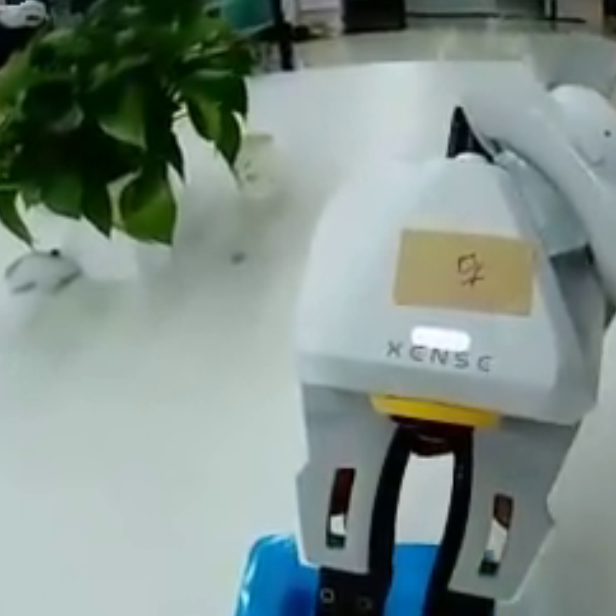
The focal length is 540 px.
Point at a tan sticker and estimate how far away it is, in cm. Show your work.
Position in the image: (449, 271)
Opposite edges: (399, 266), (533, 277)
Span in the image = sqrt((533 - 399)^2 + (277 - 266)^2) = 134 px
Physical span ≈ 2.5 cm
Distance = focal length * physical span / span in the image = 540 * 2.5 / 134 = 10.1 cm
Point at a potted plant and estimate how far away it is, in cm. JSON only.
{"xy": [80, 146], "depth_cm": 39.7}
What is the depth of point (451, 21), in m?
5.187
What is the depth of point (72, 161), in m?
0.395
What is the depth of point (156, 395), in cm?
42.6
